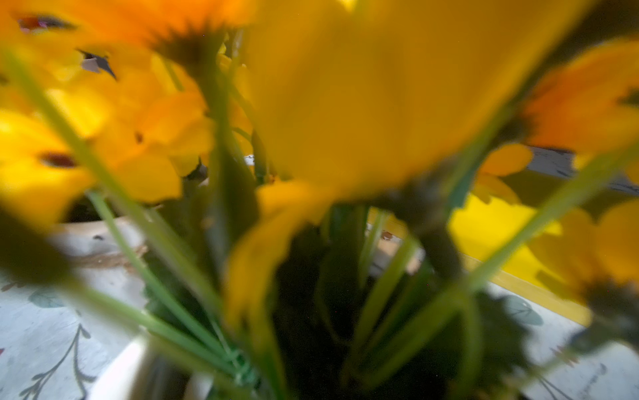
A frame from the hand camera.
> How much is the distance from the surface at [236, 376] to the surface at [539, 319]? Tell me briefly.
191 millimeters
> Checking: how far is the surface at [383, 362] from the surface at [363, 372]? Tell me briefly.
~16 millimeters
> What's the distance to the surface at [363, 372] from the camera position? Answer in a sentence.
Its depth is about 79 millimeters.
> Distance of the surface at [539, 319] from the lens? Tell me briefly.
Around 146 millimeters.
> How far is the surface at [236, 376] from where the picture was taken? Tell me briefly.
67 millimeters.
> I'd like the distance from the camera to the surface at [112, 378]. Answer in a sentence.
Its depth is about 72 millimeters.
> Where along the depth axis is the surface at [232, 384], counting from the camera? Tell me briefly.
Estimated at 65 millimeters.
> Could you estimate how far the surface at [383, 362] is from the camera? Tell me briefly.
Around 67 millimeters.
